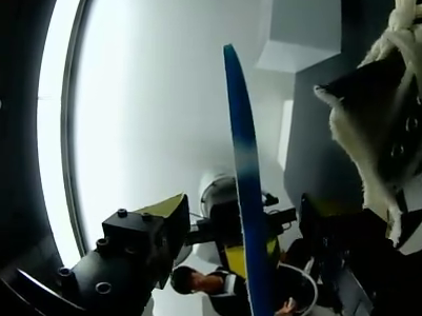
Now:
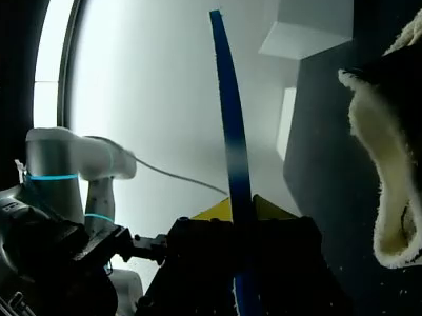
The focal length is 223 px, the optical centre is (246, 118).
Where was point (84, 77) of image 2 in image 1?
[87, 94]
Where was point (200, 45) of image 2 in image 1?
[200, 61]
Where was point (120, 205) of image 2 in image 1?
hidden
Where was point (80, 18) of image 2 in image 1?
[81, 35]
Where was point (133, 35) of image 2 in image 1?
[133, 52]
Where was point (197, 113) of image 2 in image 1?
[199, 127]
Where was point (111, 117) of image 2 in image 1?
[114, 133]
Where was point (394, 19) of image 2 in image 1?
[376, 31]
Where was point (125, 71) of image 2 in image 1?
[127, 87]
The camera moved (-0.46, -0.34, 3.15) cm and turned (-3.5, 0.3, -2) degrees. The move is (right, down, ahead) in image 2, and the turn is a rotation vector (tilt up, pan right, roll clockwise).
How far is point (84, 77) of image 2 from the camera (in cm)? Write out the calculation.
Same point in image 1: (87, 94)
Lens distortion: too large to triangulate
Depth ~ 140.4 cm
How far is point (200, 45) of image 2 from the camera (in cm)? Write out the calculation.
Same point in image 1: (200, 61)
Lens distortion: small
Corrected for the turn = (200, 61) rotated by (3.5, -0.3, 2) degrees = (200, 45)
Shift in x = 200 - 200 = 0 px, too small to triangulate
Depth ~ 146.6 cm
